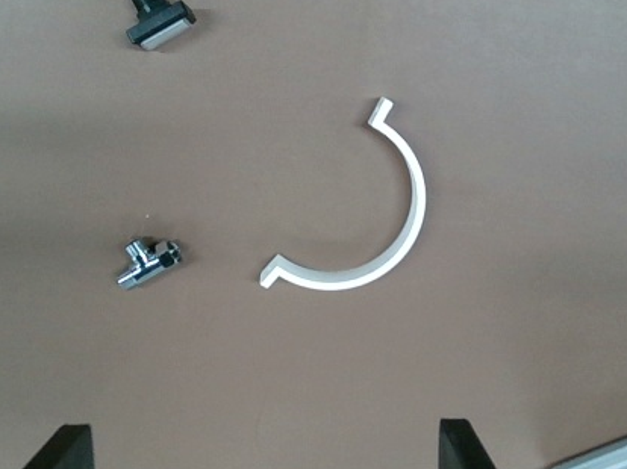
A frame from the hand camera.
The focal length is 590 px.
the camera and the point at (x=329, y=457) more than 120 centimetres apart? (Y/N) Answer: N.
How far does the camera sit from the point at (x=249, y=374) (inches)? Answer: 22.5 inches.
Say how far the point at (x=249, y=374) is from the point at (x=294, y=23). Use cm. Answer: 32.7 centimetres.
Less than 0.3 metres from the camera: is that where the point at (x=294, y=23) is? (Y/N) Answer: N.
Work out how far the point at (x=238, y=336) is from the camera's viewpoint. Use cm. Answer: 55.9 centimetres.
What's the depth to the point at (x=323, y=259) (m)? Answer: 0.540 metres.
